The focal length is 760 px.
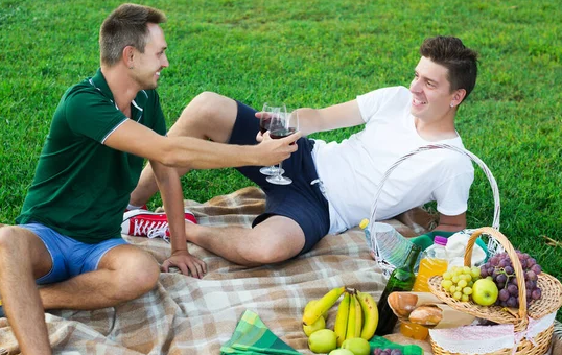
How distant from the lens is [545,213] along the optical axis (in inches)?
234

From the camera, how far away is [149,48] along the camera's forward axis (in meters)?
4.38

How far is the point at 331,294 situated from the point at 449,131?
1.56 m

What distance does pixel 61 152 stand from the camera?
432cm

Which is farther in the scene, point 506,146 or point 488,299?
point 506,146

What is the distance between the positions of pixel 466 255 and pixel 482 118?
4.07 meters

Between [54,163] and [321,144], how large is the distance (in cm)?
207

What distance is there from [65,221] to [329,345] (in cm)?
164

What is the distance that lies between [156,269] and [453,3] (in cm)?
882

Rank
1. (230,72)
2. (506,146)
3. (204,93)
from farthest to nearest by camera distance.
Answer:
(230,72) → (506,146) → (204,93)

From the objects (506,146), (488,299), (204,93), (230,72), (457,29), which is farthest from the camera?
(457,29)

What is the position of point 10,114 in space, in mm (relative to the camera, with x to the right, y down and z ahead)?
(-2575, -603, 7254)

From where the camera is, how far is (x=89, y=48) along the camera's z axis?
933 centimetres

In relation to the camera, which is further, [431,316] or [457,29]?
[457,29]

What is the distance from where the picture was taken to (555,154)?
699 centimetres

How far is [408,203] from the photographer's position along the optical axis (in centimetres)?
527

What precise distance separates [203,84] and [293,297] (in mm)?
4297

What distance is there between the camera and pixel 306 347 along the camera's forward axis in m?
4.26

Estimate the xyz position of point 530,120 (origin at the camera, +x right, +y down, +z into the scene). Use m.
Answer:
(2.57, -0.59, 7.90)

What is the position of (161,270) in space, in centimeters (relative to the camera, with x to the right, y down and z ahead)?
(-77, 60, 493)

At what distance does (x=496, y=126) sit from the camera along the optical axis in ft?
25.4

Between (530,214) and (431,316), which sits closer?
(431,316)

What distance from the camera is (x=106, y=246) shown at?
445 cm
